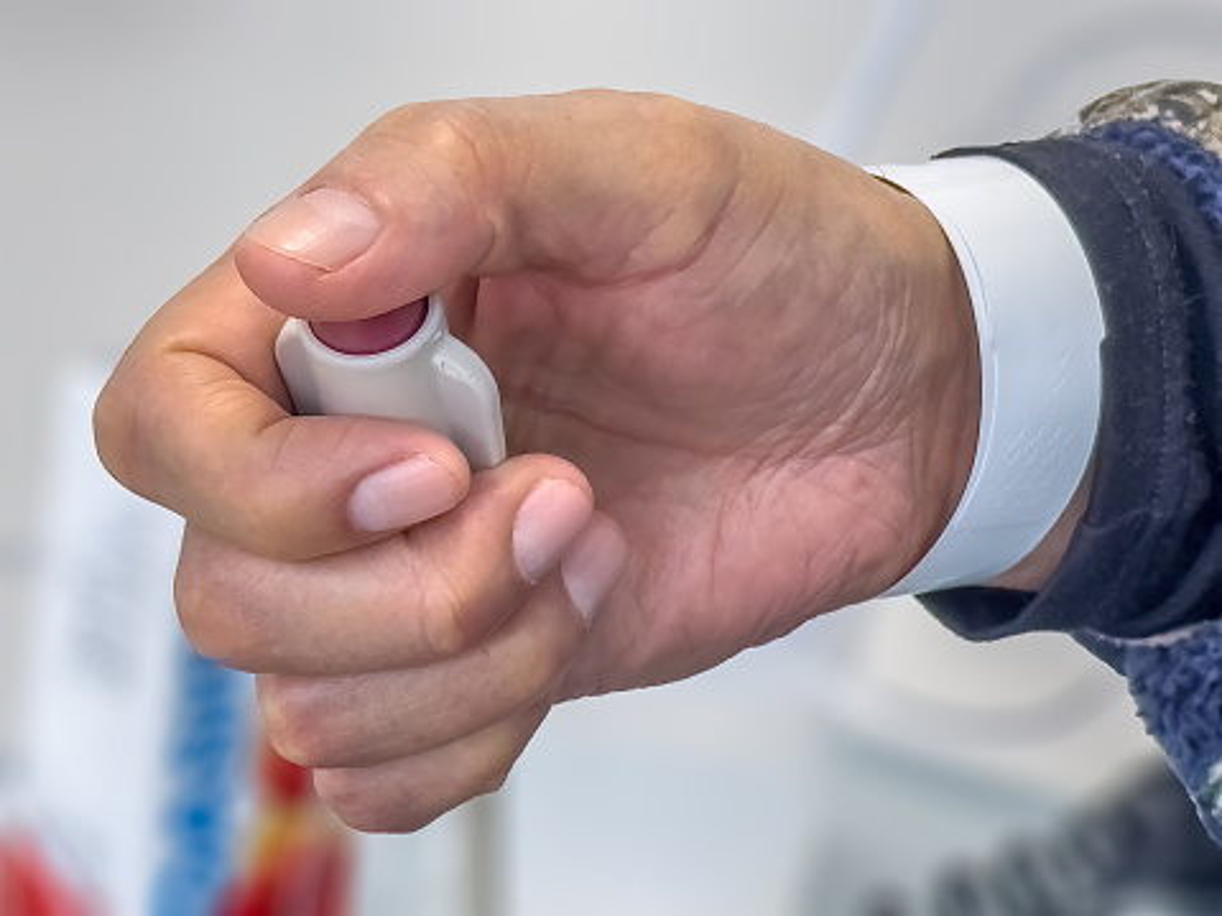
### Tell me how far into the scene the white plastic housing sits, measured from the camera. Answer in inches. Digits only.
11.8

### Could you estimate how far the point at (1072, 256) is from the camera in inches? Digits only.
14.2

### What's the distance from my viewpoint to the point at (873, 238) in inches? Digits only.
13.8

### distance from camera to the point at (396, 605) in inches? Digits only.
12.3

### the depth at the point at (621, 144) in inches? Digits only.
12.6

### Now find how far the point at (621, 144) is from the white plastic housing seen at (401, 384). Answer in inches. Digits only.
1.9

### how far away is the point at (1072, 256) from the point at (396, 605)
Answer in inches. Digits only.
4.9

